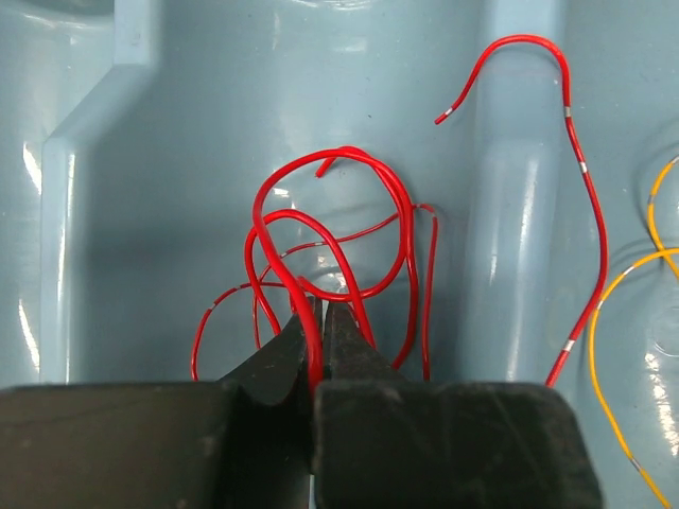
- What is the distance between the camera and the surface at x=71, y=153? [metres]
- Approx. 0.124 metres
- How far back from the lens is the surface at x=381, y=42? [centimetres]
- Approx. 14.8 centimetres
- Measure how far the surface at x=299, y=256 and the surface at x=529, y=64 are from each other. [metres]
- Approx. 0.100 metres
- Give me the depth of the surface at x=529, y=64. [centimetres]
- Approx. 9.4 centimetres
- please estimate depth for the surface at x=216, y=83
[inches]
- Approx. 6.1 inches
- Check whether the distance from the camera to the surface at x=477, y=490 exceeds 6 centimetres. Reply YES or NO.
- NO
